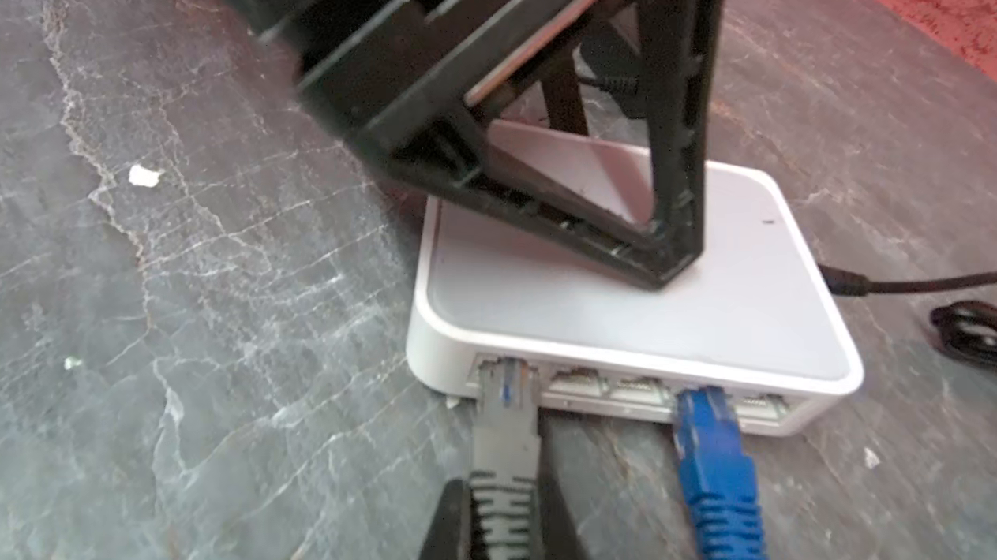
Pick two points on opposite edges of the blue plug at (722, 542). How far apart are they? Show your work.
Actual size ≈ 1.4 cm
Endpoints: (697, 546), (764, 536)
Apparent size = √((764 − 697)² + (546 − 536)²) = 68 px
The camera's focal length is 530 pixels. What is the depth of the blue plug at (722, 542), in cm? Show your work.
Distance from the camera = focal length × actual size ÷ apparent size = 530 × 1.4 ÷ 68 = 10.9 cm
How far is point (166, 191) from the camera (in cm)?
14.5
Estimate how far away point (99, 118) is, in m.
0.155
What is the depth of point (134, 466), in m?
0.102
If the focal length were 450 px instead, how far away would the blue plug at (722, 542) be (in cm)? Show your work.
Distance from the camera = focal length × actual size ÷ apparent size = 450 × 1.4 ÷ 68 = 9.3 cm
